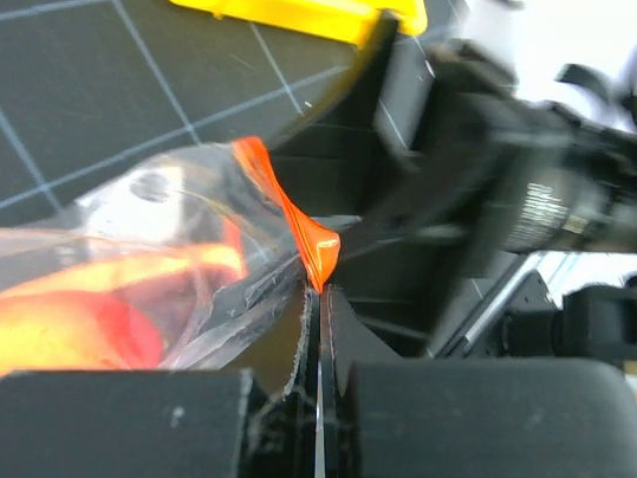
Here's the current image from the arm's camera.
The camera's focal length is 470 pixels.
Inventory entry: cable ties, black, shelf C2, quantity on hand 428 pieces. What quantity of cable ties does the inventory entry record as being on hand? 428 pieces
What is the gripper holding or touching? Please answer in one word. Bag
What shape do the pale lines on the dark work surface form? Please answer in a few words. A grid of squares
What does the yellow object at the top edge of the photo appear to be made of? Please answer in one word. Plastic
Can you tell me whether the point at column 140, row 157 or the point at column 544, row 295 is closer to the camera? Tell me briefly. The nearer one is the point at column 140, row 157.
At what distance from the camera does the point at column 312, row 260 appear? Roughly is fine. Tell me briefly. 0.13 metres.
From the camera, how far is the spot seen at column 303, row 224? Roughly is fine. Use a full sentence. The spot seen at column 303, row 224 sits about 0.14 metres away.
